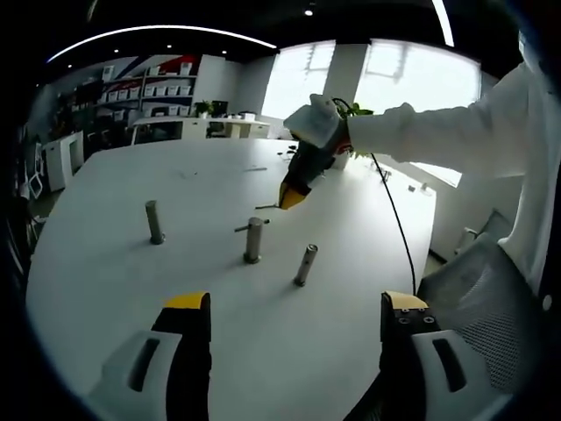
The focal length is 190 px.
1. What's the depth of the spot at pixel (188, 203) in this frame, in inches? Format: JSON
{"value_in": 13.4}
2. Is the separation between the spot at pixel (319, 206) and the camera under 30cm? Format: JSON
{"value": false}
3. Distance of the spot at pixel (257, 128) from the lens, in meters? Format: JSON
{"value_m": 3.026}
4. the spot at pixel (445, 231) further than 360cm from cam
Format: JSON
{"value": false}
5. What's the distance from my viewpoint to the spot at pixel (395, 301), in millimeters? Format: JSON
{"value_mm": 89}
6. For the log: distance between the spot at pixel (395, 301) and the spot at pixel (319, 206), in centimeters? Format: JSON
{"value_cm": 38.4}
